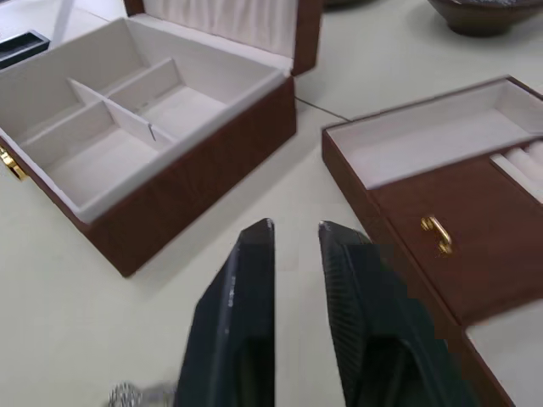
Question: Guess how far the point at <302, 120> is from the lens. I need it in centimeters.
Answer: around 28.1 centimeters

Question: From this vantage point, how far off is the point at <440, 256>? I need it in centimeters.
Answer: around 17.2 centimeters

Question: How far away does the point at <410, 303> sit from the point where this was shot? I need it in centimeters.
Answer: around 6.3 centimeters

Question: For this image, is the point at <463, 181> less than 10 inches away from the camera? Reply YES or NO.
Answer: YES

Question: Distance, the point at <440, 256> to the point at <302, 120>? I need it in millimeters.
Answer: around 158 millimeters

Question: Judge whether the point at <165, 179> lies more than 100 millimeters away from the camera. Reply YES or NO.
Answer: YES

